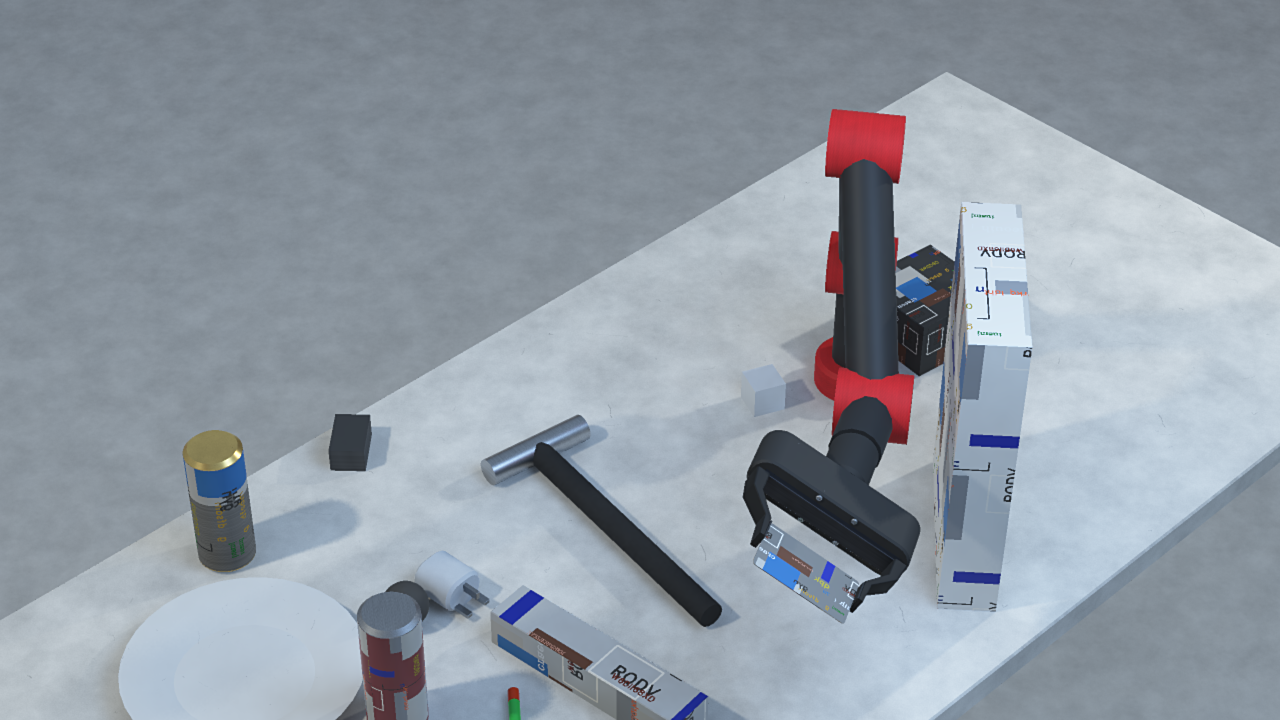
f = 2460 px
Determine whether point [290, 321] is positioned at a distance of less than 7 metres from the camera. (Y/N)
Y
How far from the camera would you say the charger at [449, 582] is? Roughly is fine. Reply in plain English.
The charger at [449, 582] has a depth from the camera of 2.2 metres.
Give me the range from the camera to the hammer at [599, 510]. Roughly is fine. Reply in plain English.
The z-distance from the camera to the hammer at [599, 510] is 2.3 metres.
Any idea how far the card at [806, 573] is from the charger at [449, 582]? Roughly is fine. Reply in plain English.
A string stretched from the card at [806, 573] to the charger at [449, 582] would measure 0.4 metres.
